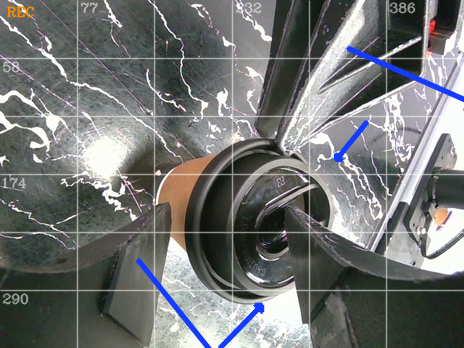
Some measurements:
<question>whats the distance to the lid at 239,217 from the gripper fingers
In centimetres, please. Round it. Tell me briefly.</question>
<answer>2 cm from the fingertips.</answer>
